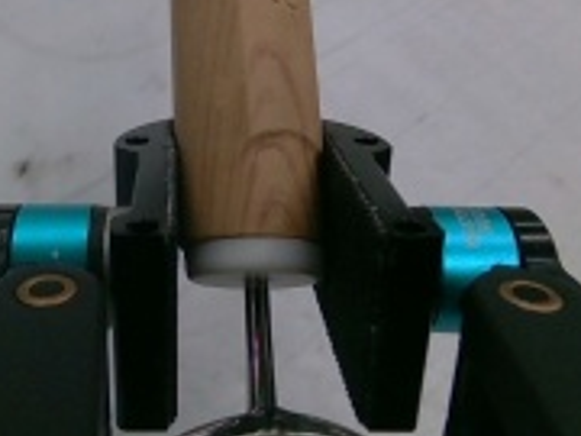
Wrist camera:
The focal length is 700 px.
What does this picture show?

A black gripper with blue-ringed joints holds a utensil by its thick handle above a pale surface.

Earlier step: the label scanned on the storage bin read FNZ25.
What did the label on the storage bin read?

The label on the storage bin read FNZ25.

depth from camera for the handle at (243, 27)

8.8 cm.

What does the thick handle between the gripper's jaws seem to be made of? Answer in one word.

Wood

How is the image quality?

Soft, slightly blurry and low resolution.

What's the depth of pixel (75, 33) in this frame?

16.8 cm.

